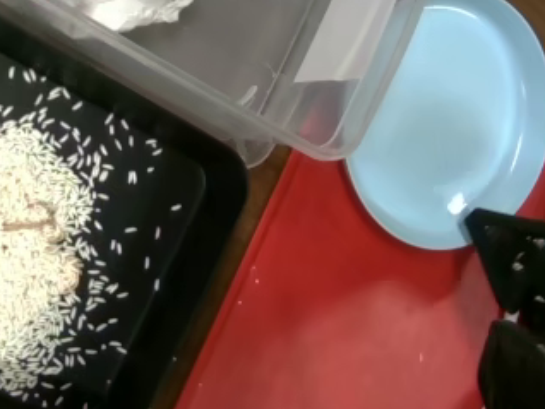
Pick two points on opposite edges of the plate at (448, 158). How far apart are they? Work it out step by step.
Real size: about 19.5 cm
Opposite edges: (406, 240), (519, 14)
Size in pixels = sqrt((519 - 406)^2 + (240 - 14)^2) = 253 px
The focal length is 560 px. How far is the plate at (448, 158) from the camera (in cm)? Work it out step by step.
Distance from the camera = focal length * real size / size in pixels = 560 * 19.5 / 253 = 43.2 cm
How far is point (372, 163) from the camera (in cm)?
39.3
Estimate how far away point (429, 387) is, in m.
0.417
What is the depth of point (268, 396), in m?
0.365
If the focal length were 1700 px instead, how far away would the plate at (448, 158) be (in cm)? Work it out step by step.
Distance from the camera = focal length * real size / size in pixels = 1700 * 19.5 / 253 = 131.0 cm
